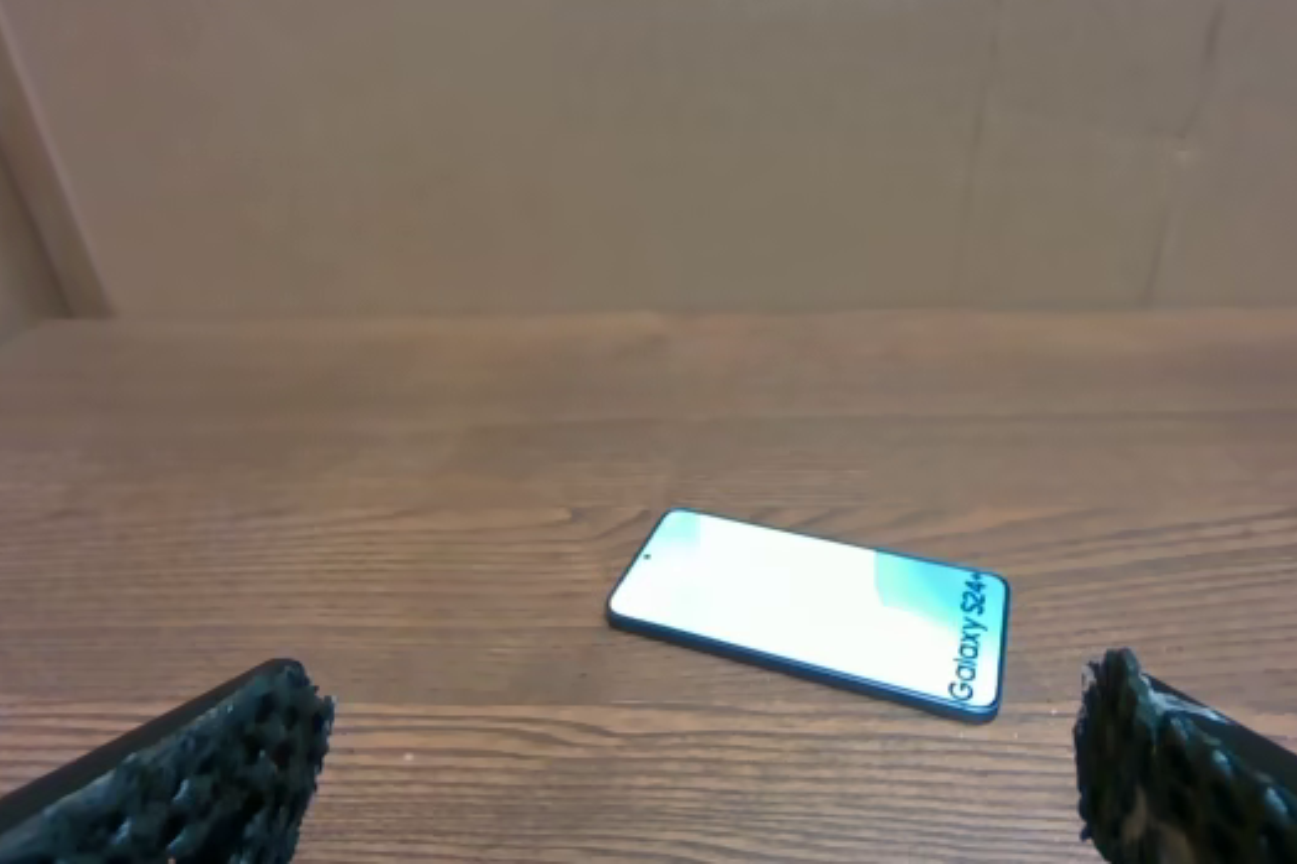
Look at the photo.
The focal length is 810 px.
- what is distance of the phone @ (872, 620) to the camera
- around 32.2 cm
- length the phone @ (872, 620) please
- around 15.5 cm
